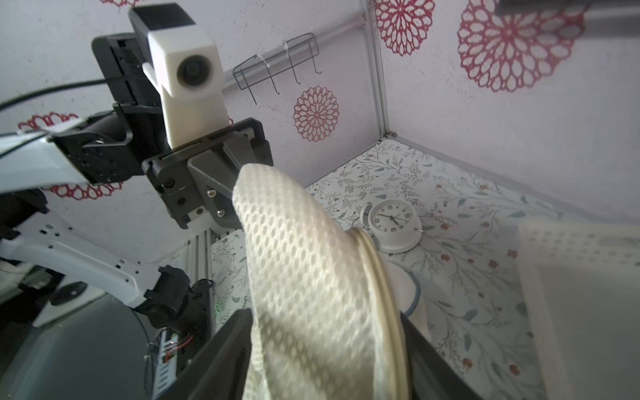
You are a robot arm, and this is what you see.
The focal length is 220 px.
- How far forward until the jaws are level with the small white clock at column 392, row 222, in cm? Round it.
= 35
- The small white clock at column 392, row 222, left of the hand or right of it?
= right
